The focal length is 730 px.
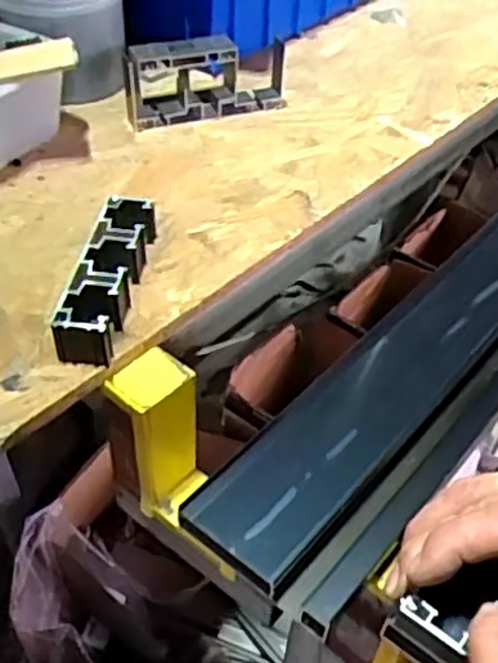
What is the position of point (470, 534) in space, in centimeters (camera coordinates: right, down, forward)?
(9.1, 8.4, 29.2)

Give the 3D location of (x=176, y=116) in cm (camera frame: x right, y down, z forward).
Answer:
(-6.4, -19.2, 66.8)

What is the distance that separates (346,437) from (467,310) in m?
0.144

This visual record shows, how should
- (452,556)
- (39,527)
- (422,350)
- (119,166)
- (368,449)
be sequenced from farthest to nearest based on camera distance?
(39,527) > (119,166) > (422,350) > (368,449) > (452,556)

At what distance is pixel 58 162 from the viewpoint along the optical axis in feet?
1.999

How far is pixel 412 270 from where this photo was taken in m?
1.189

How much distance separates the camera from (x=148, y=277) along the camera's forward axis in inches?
19.82

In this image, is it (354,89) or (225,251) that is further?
(354,89)

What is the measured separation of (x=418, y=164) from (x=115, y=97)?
0.933ft

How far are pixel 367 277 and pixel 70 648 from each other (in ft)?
2.232

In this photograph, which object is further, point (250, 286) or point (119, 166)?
point (119, 166)

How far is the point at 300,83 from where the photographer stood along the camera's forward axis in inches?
29.31

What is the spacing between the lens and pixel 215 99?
679 millimetres

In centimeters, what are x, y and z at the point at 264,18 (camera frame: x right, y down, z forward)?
(1.8, -34.3, 82.3)

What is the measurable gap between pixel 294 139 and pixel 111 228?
230mm

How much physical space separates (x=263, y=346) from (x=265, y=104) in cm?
42.2

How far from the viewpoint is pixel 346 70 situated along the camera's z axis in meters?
0.762

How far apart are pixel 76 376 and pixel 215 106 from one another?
34.8 cm

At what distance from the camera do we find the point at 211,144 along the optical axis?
0.638m

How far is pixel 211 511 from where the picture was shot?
0.358 meters

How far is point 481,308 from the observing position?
48.8 cm

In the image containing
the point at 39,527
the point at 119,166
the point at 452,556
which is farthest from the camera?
the point at 39,527

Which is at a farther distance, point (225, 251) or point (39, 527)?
point (39, 527)
